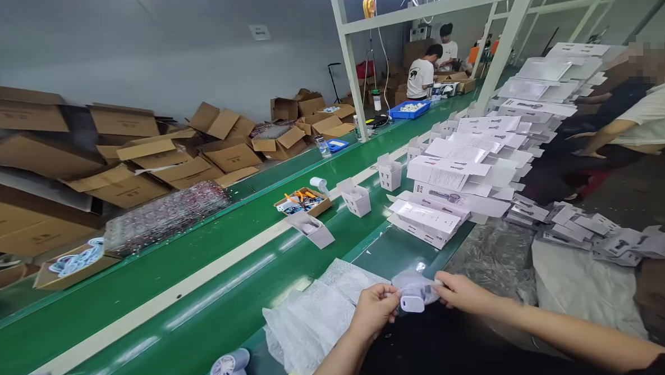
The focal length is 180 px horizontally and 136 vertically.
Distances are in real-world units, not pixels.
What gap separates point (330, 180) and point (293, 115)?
3.319 m

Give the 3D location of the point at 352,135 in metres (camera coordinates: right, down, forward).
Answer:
(0.186, -0.617, 1.598)

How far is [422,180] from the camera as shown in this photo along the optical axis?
1.610ft

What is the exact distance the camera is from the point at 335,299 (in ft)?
1.640

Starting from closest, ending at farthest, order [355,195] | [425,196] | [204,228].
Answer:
[425,196]
[355,195]
[204,228]

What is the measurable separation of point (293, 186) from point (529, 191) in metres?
2.276

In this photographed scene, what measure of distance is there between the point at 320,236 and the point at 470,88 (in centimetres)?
279.0

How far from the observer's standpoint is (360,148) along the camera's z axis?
4.852 ft

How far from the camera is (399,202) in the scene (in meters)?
0.545

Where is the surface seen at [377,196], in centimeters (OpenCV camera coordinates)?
(24.1, 6.6, 91.8)

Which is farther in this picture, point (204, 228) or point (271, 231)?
point (204, 228)

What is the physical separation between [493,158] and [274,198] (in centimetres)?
118.9

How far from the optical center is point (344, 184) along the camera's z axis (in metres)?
0.690

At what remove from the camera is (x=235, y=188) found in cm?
120.6

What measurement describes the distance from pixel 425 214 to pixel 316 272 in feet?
1.515

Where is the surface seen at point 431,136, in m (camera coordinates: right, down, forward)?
(0.564, -0.392, 0.941)

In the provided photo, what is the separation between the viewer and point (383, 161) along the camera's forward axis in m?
0.774

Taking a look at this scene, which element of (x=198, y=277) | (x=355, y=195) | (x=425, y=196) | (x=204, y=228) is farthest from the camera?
(x=204, y=228)

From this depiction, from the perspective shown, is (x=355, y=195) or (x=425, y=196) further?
(x=355, y=195)

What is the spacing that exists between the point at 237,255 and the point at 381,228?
1.996ft

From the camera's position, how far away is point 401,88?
3.418 meters

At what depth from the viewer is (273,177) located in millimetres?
1248

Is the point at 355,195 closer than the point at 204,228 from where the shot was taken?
Yes
